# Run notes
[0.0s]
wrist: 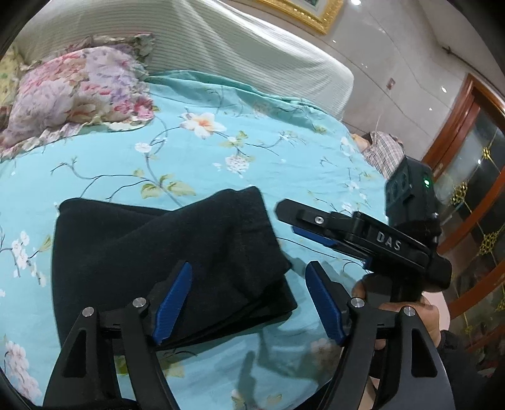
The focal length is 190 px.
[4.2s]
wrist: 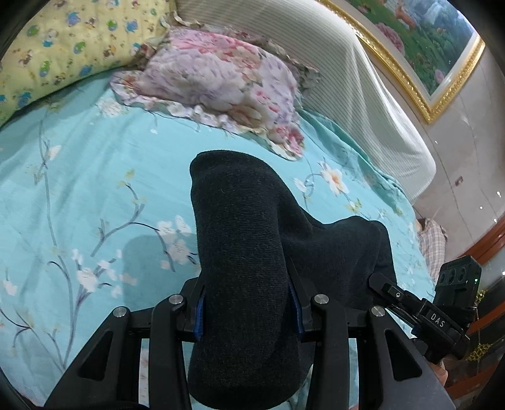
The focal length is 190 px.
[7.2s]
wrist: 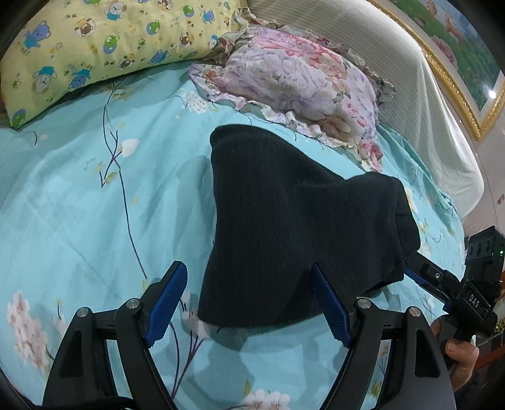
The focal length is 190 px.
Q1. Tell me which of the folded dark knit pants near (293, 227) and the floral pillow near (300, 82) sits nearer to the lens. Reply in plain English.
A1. the folded dark knit pants

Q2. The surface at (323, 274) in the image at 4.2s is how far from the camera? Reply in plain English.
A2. Roughly 123 mm from the viewpoint.

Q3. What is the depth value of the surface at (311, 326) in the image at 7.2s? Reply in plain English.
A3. Its depth is about 150 mm.

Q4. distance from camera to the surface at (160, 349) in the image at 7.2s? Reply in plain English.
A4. Close to 100 mm.

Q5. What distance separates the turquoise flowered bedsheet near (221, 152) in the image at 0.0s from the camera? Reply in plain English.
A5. About 384 mm.

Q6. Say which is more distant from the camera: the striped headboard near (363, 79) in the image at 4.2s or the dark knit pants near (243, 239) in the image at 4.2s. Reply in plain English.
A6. The more distant is the striped headboard.

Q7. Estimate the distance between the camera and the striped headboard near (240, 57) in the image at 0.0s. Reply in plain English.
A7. Estimated at 484 mm.

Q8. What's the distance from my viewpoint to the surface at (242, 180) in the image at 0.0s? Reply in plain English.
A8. I'd estimate 345 mm.

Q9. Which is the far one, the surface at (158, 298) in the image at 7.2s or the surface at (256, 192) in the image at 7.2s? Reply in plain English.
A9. Farther: the surface at (256, 192) in the image at 7.2s

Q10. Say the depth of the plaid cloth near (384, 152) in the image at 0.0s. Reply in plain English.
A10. Approximately 1267 mm.

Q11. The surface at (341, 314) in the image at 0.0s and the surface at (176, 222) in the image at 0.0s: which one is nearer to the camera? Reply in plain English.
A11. The surface at (341, 314) in the image at 0.0s is nearer the lens.

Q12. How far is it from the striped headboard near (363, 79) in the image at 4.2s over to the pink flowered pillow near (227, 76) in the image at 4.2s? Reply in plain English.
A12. About 441 mm.

